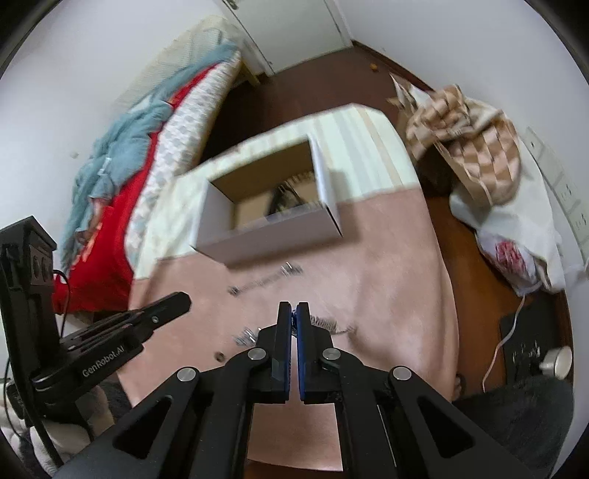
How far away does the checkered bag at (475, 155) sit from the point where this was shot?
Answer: 454 mm
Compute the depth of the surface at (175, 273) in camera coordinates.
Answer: 377 mm
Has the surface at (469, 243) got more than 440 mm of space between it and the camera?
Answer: yes
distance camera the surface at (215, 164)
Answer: 466 mm
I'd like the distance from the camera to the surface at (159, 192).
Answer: 567 mm
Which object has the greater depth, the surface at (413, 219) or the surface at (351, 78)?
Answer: the surface at (351, 78)
